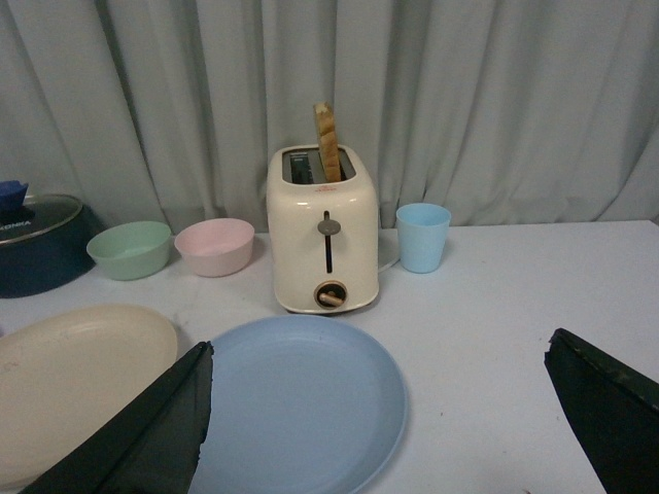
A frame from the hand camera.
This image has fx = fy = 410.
The beige plate at [72, 382] or the spot at pixel [1, 277], farther from camera?
the spot at pixel [1, 277]

how far between the beige plate at [72, 382] and the spot at pixel [490, 346]
I need it in inches.
18.0 in

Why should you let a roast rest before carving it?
Resting lets the juices settle back through the meat, so less runs out when it is cut.

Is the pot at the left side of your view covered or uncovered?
Covered with a lid

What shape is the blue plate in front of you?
The blue plate is round.

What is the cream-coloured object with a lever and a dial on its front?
A toaster

